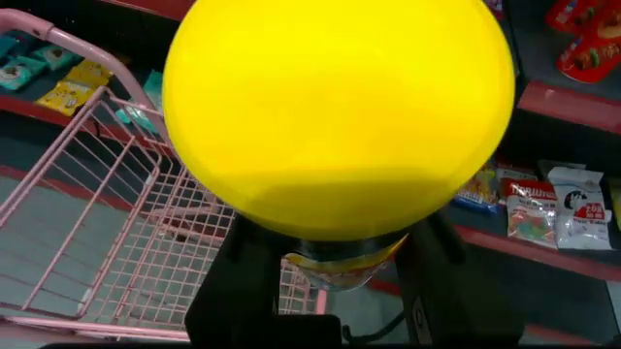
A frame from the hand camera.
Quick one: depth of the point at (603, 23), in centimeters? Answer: 42.8 centimeters
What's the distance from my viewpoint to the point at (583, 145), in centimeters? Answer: 88.1 centimeters
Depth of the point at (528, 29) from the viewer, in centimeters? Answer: 53.4 centimeters
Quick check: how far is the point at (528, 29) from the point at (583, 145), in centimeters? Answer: 55.1 centimeters
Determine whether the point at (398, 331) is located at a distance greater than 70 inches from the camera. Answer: no
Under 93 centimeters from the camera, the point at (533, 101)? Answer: yes
